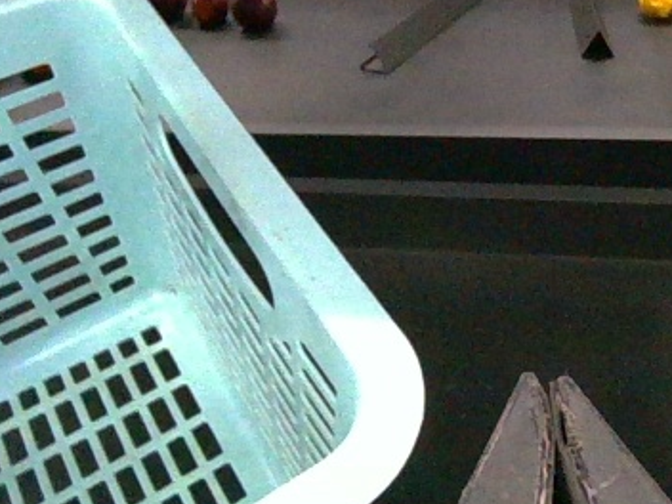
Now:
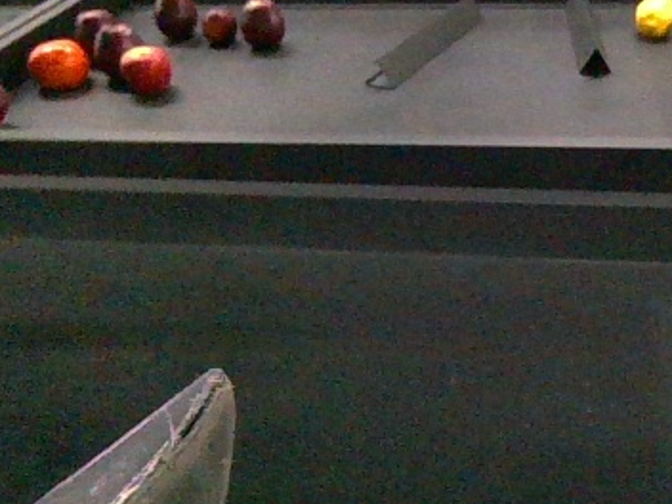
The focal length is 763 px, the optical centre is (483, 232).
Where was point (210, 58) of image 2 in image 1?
[200, 40]
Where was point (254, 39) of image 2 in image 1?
[245, 20]
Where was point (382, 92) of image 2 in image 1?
[377, 77]
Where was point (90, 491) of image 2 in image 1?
on the gripper
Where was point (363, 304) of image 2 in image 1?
hidden
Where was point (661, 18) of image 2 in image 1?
out of view
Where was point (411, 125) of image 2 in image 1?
[408, 112]
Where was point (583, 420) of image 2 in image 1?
hidden
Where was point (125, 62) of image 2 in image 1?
hidden
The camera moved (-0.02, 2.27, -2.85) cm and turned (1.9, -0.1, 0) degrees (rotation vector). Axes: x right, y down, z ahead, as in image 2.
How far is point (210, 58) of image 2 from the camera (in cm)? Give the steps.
Same point in image 1: (200, 40)
Lens distortion: small
Corrected for the turn = (200, 40) rotated by (-1.9, 0.1, 0) degrees = (204, 67)
Disparity in y = 67 - 58 = 9 px, too small to triangulate
Depth: about 129.8 cm
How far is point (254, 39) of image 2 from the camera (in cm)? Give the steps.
Same point in image 1: (245, 20)
Lens distortion: small
Corrected for the turn = (245, 20) rotated by (-1.9, 0.1, 0) degrees = (248, 47)
Disparity in y = 47 - 39 = 8 px, too small to triangulate
Depth: about 130.1 cm
